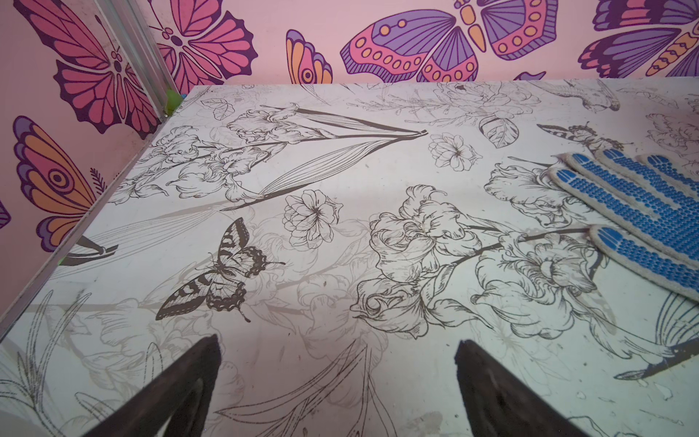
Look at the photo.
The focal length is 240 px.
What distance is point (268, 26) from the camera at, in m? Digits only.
0.352
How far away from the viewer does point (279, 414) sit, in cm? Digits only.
13.7
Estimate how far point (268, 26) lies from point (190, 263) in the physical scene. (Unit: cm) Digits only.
32.8
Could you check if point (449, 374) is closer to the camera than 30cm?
Yes
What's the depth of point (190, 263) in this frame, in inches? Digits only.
7.7
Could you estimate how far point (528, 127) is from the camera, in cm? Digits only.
30.3
